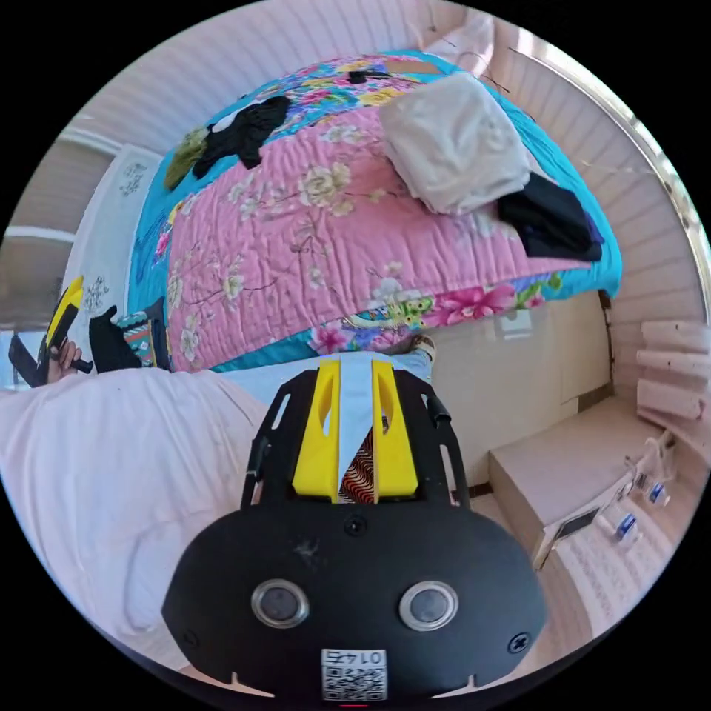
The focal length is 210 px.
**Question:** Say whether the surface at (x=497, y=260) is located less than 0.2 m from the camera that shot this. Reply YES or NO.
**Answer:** NO.

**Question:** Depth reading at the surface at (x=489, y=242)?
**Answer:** About 0.369 m.

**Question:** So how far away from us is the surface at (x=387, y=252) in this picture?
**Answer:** About 0.419 m.

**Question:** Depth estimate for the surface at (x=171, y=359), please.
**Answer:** About 0.616 m.

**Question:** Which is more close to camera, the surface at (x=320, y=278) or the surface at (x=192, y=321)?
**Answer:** The surface at (x=320, y=278).

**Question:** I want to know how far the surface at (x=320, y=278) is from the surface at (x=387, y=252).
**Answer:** About 0.165 m.

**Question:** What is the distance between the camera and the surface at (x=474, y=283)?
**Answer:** About 0.398 m.

